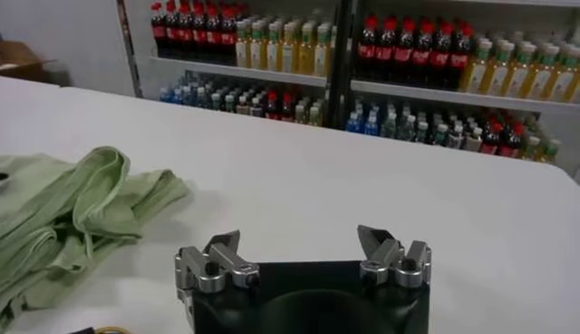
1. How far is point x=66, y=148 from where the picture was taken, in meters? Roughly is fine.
0.54 m
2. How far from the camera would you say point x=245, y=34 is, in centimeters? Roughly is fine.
132 cm
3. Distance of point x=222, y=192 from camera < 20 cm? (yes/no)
No
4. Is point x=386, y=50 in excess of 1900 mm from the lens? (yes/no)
No
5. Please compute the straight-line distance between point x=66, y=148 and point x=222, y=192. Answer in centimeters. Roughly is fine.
32 cm
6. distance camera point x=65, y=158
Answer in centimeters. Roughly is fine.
51 cm
